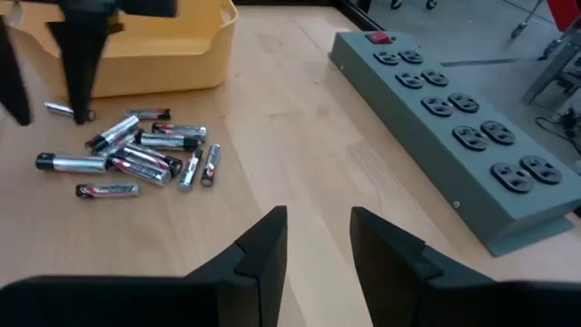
farther from the fingertips — the yellow tray seen at column 166, row 54 or the small battery seen at column 89, row 191?
the yellow tray
How should the gripper move laterally to back off from the slim dark battery seen at column 146, row 113: to the right or to the left?
right
Taking the slim dark battery seen at column 146, row 113 as the starting point, is the small battery seen at column 89, row 191 up or down in the frame?
down
